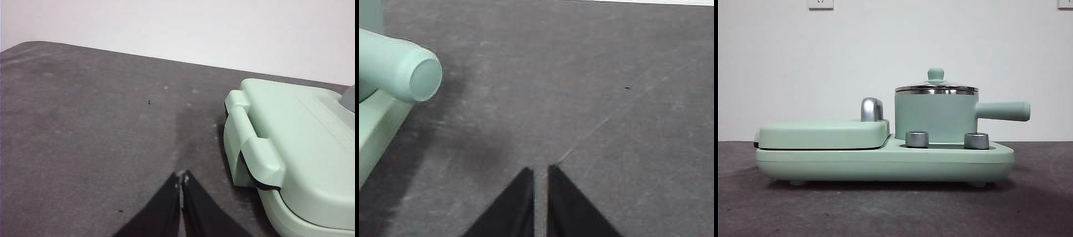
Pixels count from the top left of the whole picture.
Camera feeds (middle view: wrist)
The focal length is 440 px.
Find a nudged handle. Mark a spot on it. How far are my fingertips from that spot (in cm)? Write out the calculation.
Where the fingertips would meet: pixel (542, 182), depth ≈ 12.3 cm
Nudged handle: pixel (376, 59), depth ≈ 24.3 cm
Forward = object depth − fingertip depth = 24.3 − 12.3 = 12.0 cm
Right of the fingertips ≈ -9.0 cm
Down from the fingertips ≈ -3.9 cm
Total distance = √(forward² + right² + down²) = √(12.0² + (-9.0)² + (-3.9)²) = 15.5 cm
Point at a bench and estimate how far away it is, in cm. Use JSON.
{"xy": [658, 98], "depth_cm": 44.4}
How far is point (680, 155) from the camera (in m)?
0.36
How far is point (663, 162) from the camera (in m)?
0.35
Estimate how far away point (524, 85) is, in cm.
46.0
